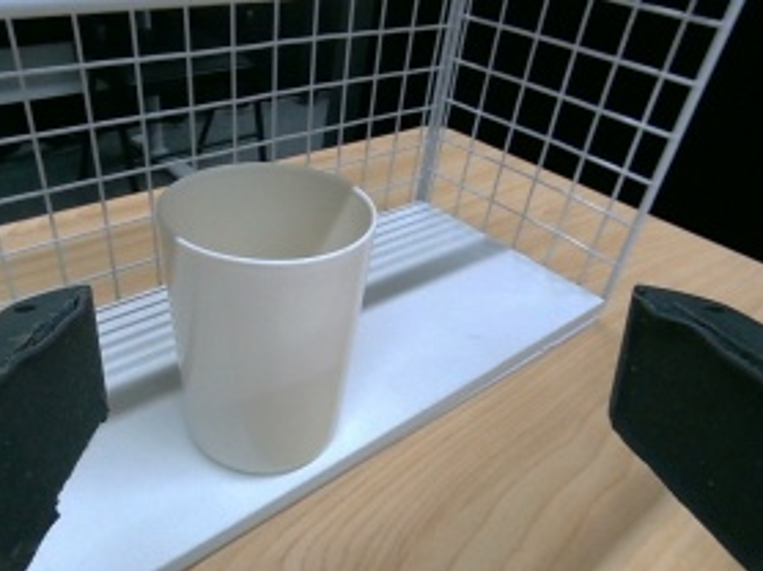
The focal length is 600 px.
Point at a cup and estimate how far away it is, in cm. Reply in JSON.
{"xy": [264, 226], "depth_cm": 23.5}
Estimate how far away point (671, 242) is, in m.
0.459
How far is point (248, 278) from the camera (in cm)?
17.3
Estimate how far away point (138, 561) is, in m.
0.207
